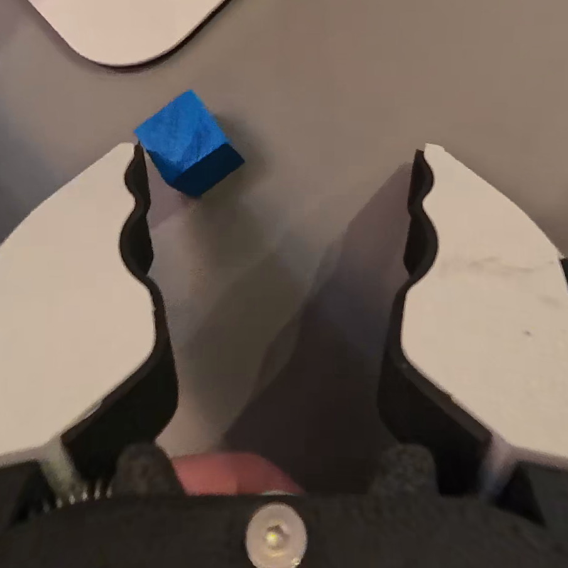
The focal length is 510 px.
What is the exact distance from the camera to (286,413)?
148 mm

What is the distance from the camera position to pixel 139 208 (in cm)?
9.8

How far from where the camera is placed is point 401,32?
14.3 centimetres

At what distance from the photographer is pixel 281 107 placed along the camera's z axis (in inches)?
5.88

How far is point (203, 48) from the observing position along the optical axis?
15.5cm

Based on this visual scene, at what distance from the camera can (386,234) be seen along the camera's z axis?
0.143 metres

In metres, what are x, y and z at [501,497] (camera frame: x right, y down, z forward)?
(0.027, 0.025, 0.069)

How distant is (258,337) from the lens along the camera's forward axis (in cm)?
15.0

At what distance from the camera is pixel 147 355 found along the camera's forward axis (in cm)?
7.4

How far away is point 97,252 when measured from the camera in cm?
8.9

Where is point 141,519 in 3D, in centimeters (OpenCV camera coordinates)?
(-1.4, 2.2, 5.6)
